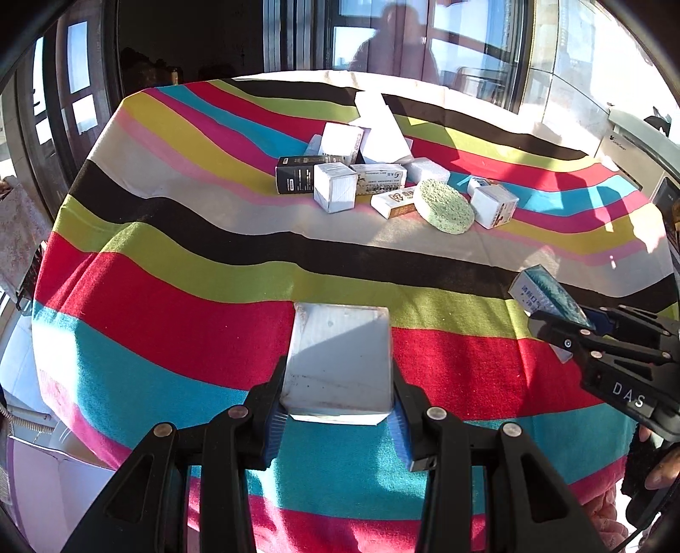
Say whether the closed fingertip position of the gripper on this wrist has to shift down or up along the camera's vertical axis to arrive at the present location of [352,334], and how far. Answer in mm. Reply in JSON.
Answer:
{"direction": "up", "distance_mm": 19}

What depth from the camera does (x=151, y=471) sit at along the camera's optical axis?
0.05m

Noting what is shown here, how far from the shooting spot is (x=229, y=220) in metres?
0.25

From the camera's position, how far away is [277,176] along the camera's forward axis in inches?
11.26

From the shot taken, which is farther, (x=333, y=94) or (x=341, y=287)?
(x=333, y=94)

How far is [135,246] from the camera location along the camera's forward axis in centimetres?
17.2

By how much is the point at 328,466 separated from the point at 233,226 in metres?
0.23

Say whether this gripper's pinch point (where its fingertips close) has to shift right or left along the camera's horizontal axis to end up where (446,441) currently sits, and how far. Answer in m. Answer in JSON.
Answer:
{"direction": "right", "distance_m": 0.033}

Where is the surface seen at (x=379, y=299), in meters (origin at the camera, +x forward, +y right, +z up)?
(0.201, 0.034, -0.004)

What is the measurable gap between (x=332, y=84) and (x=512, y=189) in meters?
0.38

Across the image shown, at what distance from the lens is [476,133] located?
38.2 cm

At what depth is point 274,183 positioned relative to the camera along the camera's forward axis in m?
0.32

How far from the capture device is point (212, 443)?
0.06m

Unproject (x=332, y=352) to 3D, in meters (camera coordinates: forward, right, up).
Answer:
(0.099, -0.001, -0.022)

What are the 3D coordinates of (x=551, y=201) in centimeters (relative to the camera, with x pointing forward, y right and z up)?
(33.6, 39.0, 16.7)

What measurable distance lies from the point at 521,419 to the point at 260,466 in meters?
0.17

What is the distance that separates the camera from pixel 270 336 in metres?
0.18

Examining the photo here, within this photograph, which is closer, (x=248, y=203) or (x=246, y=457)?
(x=246, y=457)

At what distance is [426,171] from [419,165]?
0.055 feet

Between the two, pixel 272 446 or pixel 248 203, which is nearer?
pixel 272 446

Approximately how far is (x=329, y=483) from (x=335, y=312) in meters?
0.10

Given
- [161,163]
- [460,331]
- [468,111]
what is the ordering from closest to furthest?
[460,331]
[161,163]
[468,111]

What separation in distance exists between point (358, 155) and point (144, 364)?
352mm

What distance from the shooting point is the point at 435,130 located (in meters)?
0.39

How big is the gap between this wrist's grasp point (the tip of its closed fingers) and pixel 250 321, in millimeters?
82

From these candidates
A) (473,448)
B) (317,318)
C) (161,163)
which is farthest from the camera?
(161,163)

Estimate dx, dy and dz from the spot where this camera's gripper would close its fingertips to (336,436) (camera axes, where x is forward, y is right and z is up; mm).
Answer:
(3, 1, -46)
